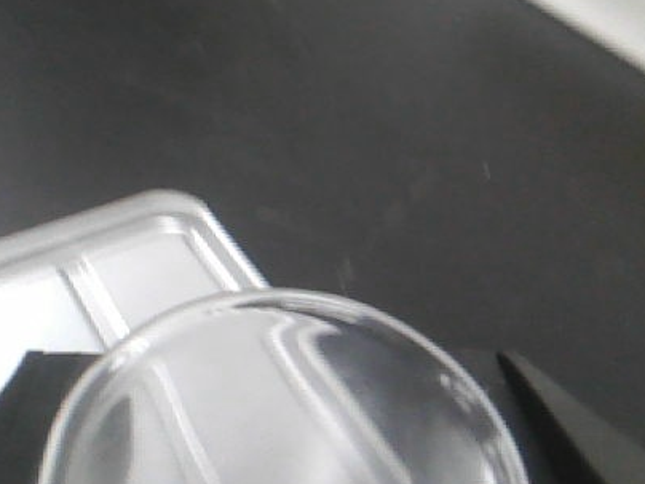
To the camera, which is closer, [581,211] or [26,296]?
[26,296]

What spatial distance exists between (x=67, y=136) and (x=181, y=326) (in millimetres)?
251

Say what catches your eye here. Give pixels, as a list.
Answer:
- clear glass beaker [289,465]

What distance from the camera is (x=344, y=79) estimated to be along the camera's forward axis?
1.331ft

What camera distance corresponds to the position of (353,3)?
46.8 centimetres

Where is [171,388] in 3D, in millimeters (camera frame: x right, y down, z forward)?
(-21, 20, 110)

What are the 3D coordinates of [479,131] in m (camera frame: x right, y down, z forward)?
(0.075, -0.053, 0.383)

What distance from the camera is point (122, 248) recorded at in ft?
0.952

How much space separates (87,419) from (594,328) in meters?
0.237

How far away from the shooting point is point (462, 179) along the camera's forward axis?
35.4 cm

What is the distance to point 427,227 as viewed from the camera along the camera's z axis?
1.073 feet

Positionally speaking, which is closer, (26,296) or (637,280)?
(26,296)

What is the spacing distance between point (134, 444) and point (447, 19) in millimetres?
406

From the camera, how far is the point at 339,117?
1.241 ft

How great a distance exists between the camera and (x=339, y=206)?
1.081 feet

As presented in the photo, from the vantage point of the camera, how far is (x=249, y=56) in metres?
0.407

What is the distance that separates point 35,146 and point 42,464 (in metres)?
0.265

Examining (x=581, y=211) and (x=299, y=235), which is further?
(x=581, y=211)
